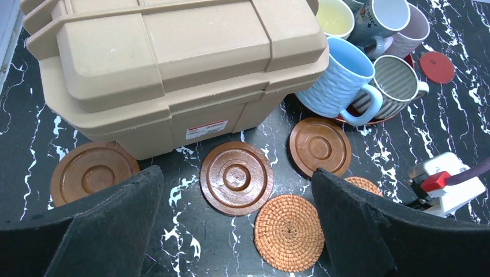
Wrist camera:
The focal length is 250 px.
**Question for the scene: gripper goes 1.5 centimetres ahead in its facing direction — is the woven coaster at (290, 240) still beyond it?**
yes

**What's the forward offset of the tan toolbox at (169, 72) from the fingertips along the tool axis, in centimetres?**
7 centimetres

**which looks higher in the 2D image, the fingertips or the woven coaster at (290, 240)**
the fingertips

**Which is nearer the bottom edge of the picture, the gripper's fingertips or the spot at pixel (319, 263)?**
the spot at pixel (319, 263)

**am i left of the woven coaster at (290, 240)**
yes

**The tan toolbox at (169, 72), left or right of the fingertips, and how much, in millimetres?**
49 millimetres to the left

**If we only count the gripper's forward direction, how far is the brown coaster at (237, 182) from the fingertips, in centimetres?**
11 centimetres

